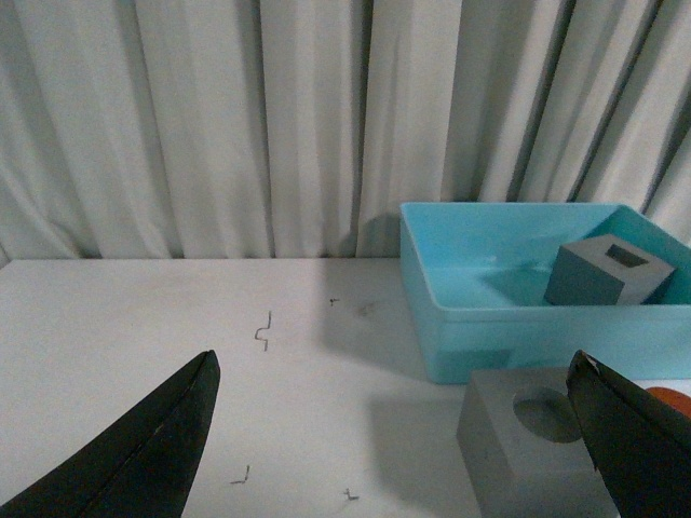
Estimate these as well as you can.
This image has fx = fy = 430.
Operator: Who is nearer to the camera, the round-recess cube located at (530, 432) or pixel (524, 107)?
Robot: That's the round-recess cube located at (530, 432).
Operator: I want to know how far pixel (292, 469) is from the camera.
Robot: 14.1 inches or so.
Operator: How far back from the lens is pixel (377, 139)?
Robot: Roughly 20.9 inches from the viewpoint.
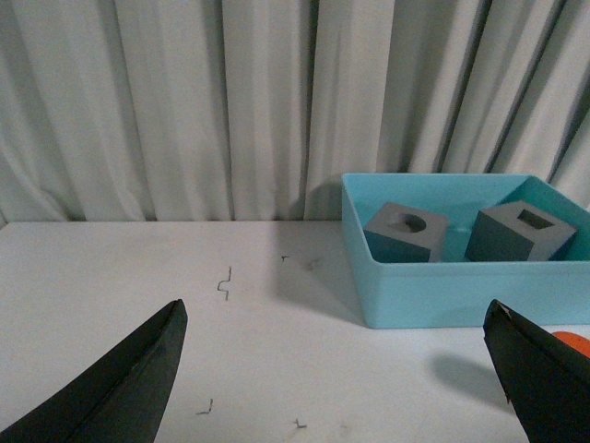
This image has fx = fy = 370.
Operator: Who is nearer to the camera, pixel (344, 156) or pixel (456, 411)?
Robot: That's pixel (456, 411).
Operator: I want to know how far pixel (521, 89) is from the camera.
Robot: 21.4 inches or so.
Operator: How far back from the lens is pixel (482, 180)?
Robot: Roughly 23.1 inches from the viewpoint.
